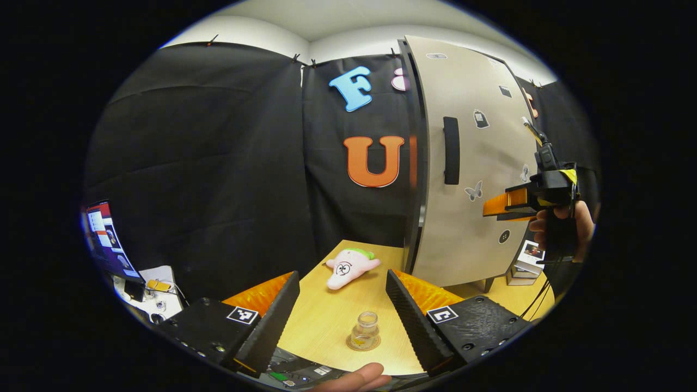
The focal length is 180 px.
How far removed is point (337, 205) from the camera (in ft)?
3.07

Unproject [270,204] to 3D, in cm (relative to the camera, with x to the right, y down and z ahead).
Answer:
(-39.3, 3.3, 82.3)

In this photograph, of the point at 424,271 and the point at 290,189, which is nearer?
the point at 424,271

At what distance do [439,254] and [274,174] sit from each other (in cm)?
80.4

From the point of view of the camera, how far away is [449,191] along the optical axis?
0.31 m

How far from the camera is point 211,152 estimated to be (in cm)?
60.0

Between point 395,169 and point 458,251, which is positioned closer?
point 458,251

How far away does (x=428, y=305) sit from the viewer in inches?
3.16

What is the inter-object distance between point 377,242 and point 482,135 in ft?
2.58

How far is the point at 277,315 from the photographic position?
0.07m

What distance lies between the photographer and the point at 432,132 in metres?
0.29

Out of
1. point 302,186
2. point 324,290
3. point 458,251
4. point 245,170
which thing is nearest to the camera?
point 458,251

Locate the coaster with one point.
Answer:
(375, 344)

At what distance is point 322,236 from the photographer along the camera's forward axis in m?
1.01

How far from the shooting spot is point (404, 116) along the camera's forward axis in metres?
0.75

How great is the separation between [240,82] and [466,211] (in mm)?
1123

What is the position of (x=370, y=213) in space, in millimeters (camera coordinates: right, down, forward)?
(121, 94, 887)

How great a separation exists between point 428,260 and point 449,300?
312mm
